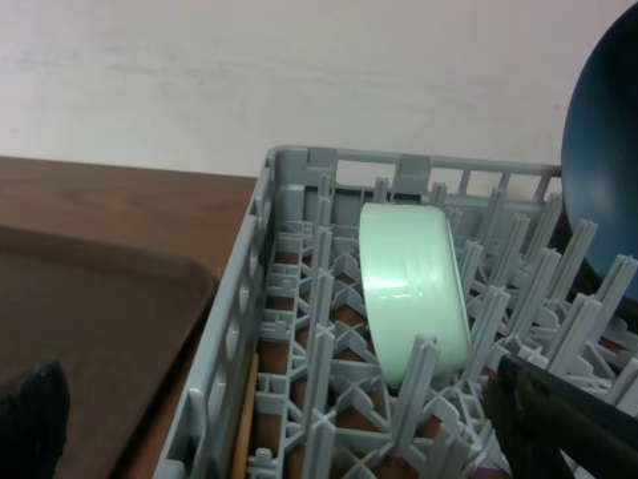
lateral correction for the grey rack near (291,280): right
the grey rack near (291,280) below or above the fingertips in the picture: above
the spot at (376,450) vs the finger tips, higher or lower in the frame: lower
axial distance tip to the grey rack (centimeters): 27
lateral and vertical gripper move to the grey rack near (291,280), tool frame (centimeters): 2 right, 12 down
